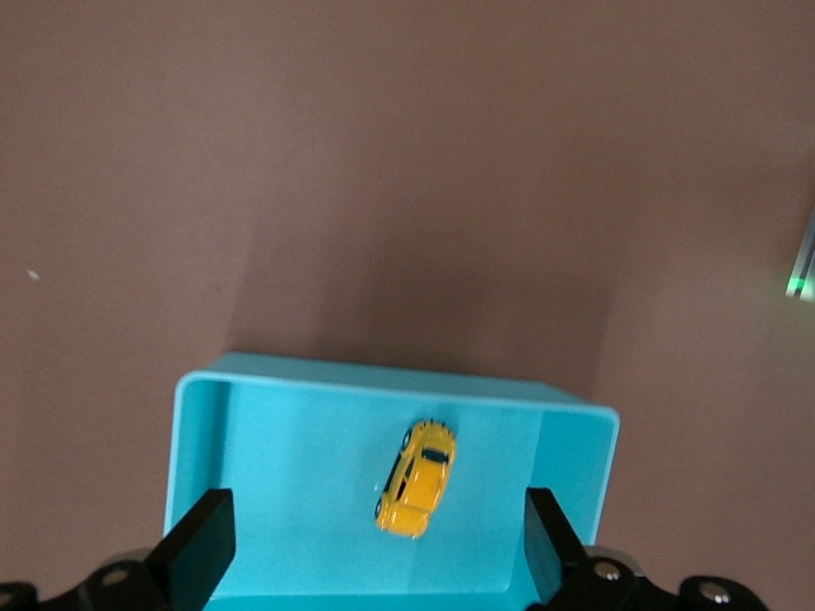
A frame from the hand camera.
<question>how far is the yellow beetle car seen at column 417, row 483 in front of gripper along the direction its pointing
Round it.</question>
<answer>That'd be 24 cm.</answer>
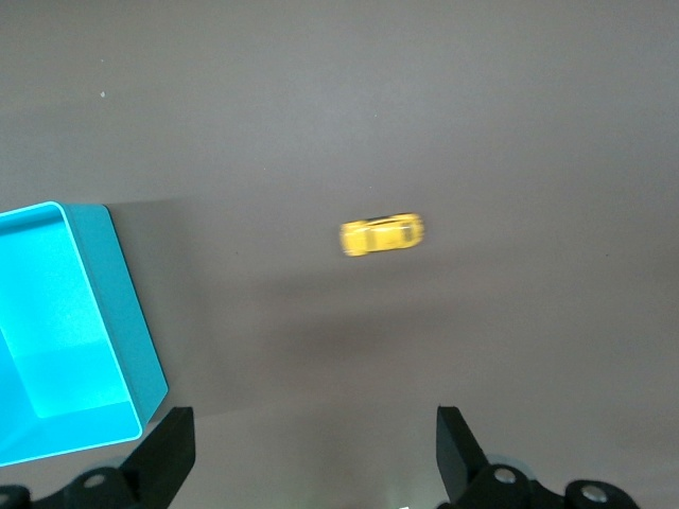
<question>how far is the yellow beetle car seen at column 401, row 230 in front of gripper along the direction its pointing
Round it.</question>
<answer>That'd be 41 cm.</answer>
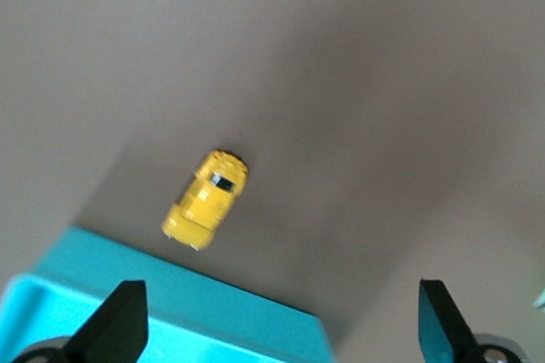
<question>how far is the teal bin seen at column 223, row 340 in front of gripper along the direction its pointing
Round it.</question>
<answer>That'd be 24 cm.</answer>
